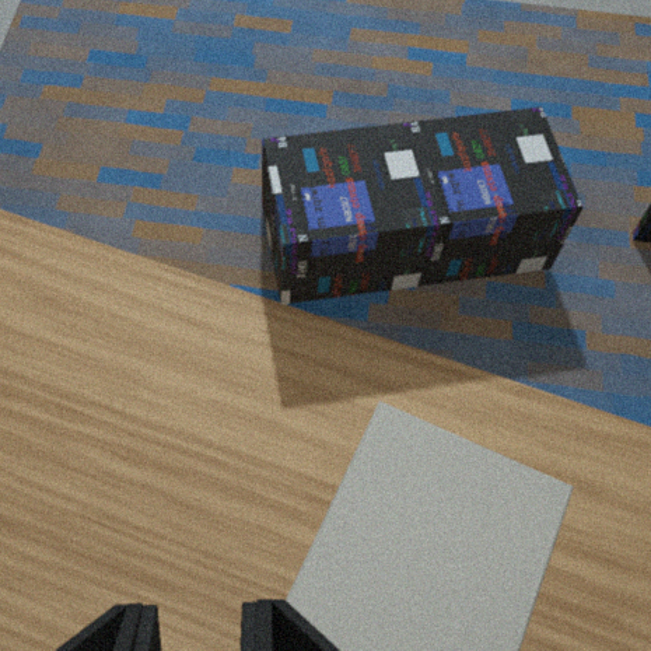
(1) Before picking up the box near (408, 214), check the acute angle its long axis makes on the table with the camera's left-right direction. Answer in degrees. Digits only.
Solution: 11
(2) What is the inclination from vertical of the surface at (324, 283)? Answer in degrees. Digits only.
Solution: 0
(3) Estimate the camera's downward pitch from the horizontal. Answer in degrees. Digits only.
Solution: 61
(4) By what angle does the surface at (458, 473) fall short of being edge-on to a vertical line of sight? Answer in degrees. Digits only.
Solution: 90
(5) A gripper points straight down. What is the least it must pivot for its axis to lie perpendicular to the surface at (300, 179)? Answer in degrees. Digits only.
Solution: 0
